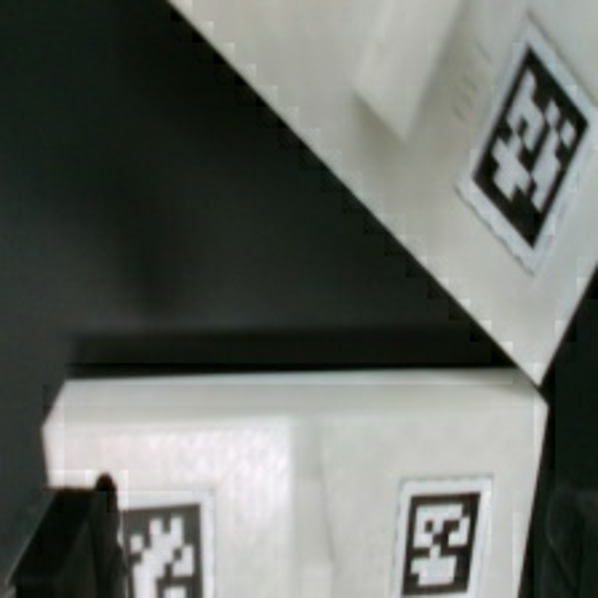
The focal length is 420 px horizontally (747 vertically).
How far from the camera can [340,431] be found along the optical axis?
4.18 inches

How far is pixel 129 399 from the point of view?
10.5cm

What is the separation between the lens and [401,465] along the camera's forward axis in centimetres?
10.8

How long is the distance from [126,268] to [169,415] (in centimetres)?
2.3

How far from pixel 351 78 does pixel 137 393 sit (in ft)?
0.222

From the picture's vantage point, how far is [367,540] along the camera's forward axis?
0.366 feet

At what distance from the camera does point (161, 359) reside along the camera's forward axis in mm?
111

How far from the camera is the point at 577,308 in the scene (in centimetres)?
11.7

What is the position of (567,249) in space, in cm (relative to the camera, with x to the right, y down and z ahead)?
(6.4, -0.6, 10.2)

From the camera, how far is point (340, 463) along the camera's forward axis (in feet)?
0.352

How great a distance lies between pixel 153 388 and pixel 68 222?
0.030m

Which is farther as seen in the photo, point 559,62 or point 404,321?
point 404,321

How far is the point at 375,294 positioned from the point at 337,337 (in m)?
0.012

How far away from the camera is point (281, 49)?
86mm

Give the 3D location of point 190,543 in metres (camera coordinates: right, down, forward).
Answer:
(-0.029, 0.036, 0.109)

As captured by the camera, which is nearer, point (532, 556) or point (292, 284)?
point (292, 284)

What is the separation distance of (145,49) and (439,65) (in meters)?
0.065

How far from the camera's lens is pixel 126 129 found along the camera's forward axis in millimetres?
98

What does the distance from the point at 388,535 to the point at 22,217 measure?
0.101 meters

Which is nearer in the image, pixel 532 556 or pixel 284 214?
pixel 284 214

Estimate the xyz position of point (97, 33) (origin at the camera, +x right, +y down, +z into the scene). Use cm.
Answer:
(-4.6, -3.3, 9.4)
